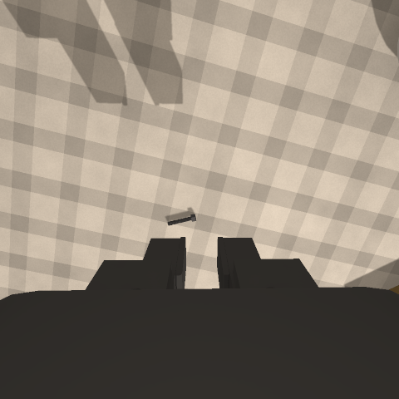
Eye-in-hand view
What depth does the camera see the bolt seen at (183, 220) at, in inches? about 6.9 inches
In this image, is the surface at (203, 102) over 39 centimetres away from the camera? no
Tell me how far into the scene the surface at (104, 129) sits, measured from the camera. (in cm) about 16.2 centimetres
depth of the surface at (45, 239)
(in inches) about 7.3 inches
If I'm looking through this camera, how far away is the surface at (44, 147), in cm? about 16.5 centimetres
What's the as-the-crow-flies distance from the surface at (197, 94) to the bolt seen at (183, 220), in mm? about 81 millimetres
